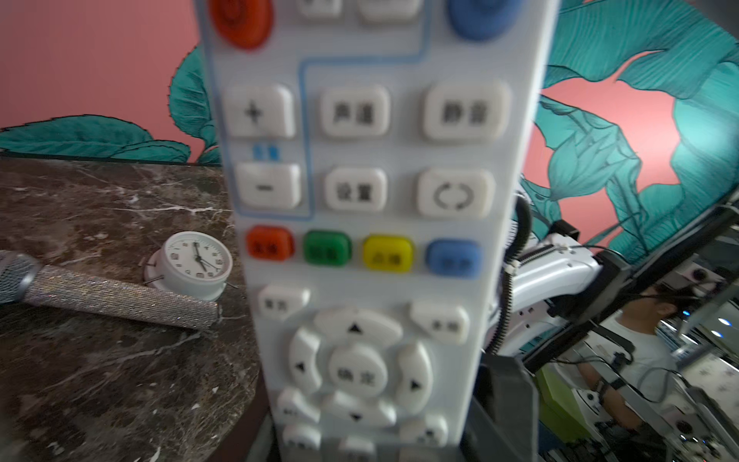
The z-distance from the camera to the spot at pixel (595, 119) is 604 millimetres.
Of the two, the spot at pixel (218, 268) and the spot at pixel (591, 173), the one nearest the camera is the spot at pixel (218, 268).
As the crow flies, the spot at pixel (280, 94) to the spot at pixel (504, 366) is 141 millimetres.
